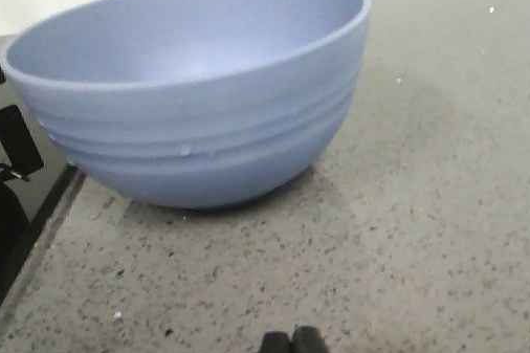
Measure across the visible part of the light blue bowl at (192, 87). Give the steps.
Actual size ~ 12.0 cm
Opposite edges: (22, 98), (352, 98)
Apparent size = 352 - 22 = 330 px
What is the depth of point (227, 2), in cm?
27.1
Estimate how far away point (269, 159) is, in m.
0.19
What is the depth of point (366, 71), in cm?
34.8
